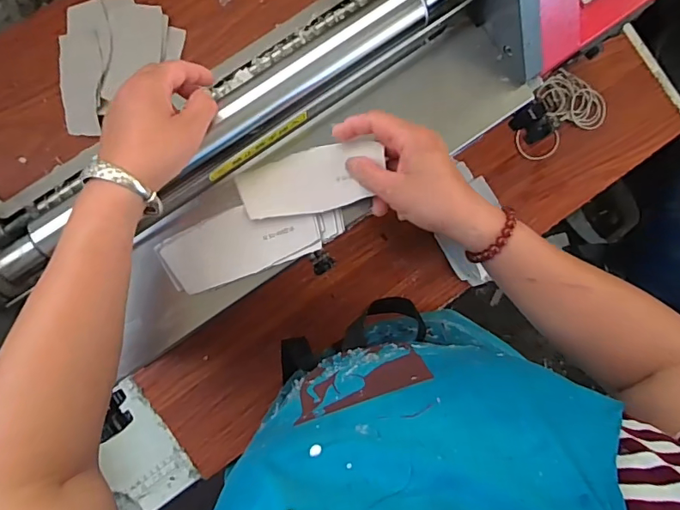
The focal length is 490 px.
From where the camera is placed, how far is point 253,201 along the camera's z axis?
0.428m

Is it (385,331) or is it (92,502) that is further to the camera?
(385,331)

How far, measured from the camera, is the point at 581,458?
0.810 ft

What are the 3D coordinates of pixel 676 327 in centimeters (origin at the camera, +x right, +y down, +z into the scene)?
(25.6, 5.5, 37.2)

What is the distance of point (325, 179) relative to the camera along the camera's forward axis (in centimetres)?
43.1

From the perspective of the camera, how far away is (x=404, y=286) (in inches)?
25.74

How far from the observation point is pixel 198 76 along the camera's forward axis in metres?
0.405

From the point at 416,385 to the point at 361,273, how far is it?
1.102ft

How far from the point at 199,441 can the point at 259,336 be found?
6.20 inches

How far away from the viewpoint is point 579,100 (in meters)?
0.666

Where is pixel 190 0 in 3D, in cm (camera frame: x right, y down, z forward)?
(-19.5, -33.1, 63.5)

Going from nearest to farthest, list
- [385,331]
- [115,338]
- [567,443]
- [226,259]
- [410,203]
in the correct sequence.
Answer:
[567,443] < [115,338] < [410,203] < [226,259] < [385,331]

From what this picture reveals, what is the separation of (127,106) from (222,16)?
0.357 meters

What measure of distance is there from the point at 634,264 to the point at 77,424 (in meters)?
1.375

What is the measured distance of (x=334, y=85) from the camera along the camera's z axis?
43.8 centimetres

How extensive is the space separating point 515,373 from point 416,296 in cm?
34.7

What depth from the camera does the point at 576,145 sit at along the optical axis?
0.666 meters

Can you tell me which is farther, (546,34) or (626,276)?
(626,276)

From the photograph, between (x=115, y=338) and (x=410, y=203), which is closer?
(x=115, y=338)

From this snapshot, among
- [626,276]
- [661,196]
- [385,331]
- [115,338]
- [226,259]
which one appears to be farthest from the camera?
[626,276]

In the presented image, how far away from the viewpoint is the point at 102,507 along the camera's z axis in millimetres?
311

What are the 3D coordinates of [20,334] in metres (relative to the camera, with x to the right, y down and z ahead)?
(-0.205, 0.051, 0.313)

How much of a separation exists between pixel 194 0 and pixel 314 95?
32.2 cm
